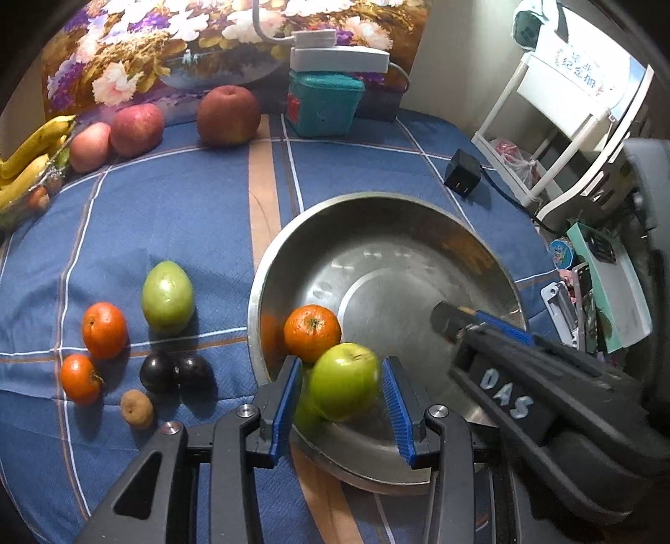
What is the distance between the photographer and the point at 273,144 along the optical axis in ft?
0.836

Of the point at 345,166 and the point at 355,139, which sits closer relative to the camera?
the point at 345,166

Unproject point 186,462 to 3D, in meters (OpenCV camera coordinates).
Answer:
(-0.047, 0.052, 0.056)

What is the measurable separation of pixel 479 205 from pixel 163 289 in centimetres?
36.9

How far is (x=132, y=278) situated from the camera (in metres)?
0.157

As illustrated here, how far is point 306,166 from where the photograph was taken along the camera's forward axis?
24.5 centimetres

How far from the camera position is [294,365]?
0.359ft

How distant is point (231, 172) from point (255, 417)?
23.4cm

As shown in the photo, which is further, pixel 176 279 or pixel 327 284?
pixel 327 284

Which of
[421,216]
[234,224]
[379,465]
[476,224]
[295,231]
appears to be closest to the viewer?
[379,465]

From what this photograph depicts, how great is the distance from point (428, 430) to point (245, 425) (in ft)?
0.190

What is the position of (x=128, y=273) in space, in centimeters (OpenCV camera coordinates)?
(-17.2, -1.7, 15.7)

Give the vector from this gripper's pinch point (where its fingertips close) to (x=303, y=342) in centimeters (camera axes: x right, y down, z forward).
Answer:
(-2.0, -0.7, 1.7)

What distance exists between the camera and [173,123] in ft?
0.811

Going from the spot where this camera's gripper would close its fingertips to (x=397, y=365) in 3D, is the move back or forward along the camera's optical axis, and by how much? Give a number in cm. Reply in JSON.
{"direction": "back", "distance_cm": 2.4}

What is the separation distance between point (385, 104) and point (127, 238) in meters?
0.396

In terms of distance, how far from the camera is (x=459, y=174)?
27.6cm

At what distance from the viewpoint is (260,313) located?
0.471 ft

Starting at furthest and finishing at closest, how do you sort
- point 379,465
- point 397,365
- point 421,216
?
point 421,216, point 379,465, point 397,365

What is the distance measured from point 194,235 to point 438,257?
0.220m

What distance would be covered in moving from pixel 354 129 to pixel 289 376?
0.344 meters

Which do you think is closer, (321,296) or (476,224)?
(321,296)

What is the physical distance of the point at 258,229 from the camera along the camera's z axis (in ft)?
0.649

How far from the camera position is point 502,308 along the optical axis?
20.8 centimetres

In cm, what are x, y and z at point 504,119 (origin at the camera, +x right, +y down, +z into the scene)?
(41.7, -44.3, 43.3)

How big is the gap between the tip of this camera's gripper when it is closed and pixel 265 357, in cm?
4.0

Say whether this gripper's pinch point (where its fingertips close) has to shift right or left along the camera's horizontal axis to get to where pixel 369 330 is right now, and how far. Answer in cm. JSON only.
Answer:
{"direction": "right", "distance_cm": 2.3}
